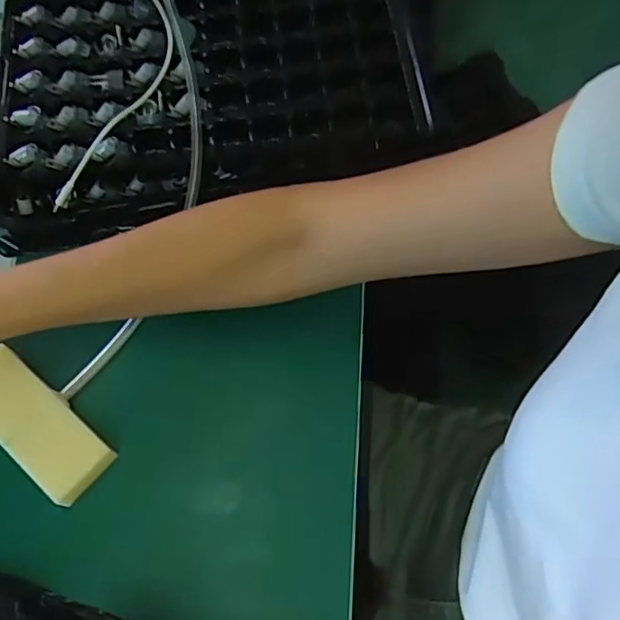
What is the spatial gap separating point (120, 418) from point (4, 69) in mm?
316

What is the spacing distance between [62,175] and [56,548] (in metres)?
0.30

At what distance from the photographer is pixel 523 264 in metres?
0.33

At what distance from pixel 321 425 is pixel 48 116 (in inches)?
13.37

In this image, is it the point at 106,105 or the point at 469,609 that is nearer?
the point at 469,609

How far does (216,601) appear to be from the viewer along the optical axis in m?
0.45

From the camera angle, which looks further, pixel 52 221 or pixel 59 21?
pixel 59 21

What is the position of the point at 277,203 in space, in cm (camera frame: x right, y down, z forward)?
(-2.1, -6.8, 37.5)

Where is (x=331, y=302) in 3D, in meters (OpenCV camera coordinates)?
(0.015, -0.005, 0.439)

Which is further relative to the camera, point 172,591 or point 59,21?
point 59,21

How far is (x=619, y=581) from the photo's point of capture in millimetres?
236

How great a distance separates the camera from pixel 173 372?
1.477 ft

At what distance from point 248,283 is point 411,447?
280 millimetres

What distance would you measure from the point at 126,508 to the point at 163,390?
10.2cm

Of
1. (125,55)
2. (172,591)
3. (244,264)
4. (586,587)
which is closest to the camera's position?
(586,587)

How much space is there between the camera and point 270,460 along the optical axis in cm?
47.6

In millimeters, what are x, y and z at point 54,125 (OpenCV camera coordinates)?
(-210, -152, 465)

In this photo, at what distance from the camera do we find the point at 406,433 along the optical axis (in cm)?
59.3

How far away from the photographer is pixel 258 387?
0.47m

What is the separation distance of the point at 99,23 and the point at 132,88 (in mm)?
77

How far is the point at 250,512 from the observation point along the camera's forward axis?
0.47m

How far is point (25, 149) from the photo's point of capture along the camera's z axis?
0.44 meters

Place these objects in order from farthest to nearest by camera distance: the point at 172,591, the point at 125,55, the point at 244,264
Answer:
the point at 125,55, the point at 172,591, the point at 244,264
